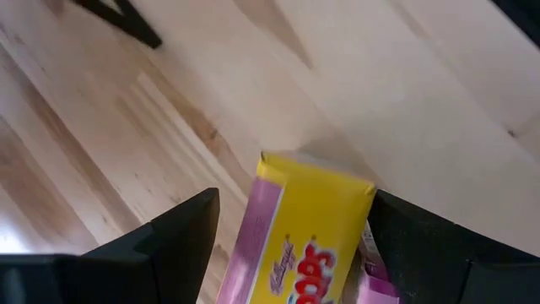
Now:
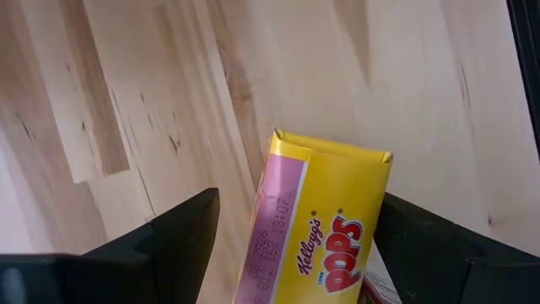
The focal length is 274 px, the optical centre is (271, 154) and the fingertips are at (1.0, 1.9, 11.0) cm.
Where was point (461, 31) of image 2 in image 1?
out of view
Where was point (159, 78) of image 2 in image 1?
[141, 154]
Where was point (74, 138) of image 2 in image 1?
[99, 228]
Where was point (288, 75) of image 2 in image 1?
[239, 98]
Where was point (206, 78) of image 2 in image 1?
[176, 136]
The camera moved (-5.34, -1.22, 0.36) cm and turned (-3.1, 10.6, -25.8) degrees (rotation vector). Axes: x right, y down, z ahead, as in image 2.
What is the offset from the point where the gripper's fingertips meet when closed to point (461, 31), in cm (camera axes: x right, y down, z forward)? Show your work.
Match in image 1: out of view, so can't triangulate
Depth ≈ 21.6 cm
Right of the camera ≈ 15.2 cm
Down from the camera ≈ -9.8 cm
Offset = (right, down, depth) - fingertips = (15.2, -9.8, 21.6) - (1.0, 1.9, 11.0) = (14.2, -11.7, 10.6) cm
Is that point where the fingertips would close? no
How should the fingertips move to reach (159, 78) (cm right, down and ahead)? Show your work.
Match in image 1: (141, 154)
Lens distortion: small
Corrected for the turn = (141, 154) rotated by (3.1, -10.6, 25.8) degrees = (91, 63)
Disparity in x = 91 - 159 = -68 px
Pixels from centre = 91 - 271 = -180 px
Depth = (focal length · move right - pixels from centre · move ahead) / disparity = (274 · (-5.34) - (-180) · 0.36) / (-68) = (-1463.16 - (-64.8)) / (-68) = -1398.36 / (-68) = 20.6 cm
Right of the camera = (x - centre x) · depth / focal length = (159 - 271) · 20.6 / 274 = -8.4 cm
Down from the camera = (y - centre y) · depth / focal length = (78 - 154) · 20.6 / 274 = -5.7 cm
Offset = (right, down, depth) - fingertips = (-8.4, -5.7, 20.6) - (1.0, 1.9, 11.0) = (-9.4, -7.6, 9.6) cm
Is that point where the fingertips would close? no
